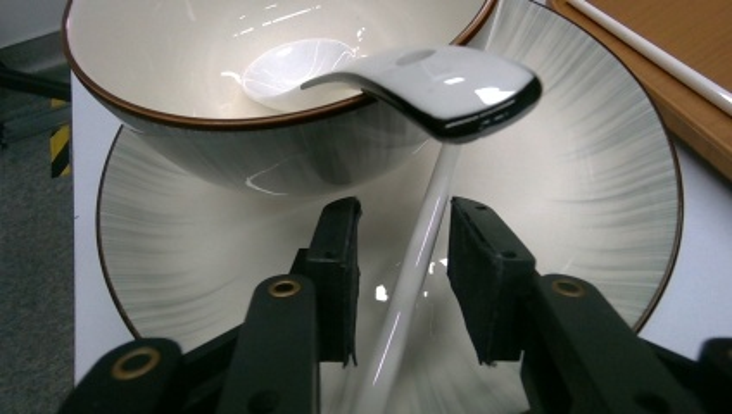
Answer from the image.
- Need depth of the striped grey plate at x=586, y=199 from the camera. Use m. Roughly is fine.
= 0.13
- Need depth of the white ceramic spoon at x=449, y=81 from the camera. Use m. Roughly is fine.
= 0.05
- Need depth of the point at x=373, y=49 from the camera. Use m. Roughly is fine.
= 0.14
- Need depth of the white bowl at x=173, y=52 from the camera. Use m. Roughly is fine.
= 0.12
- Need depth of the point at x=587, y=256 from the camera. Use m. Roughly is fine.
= 0.11
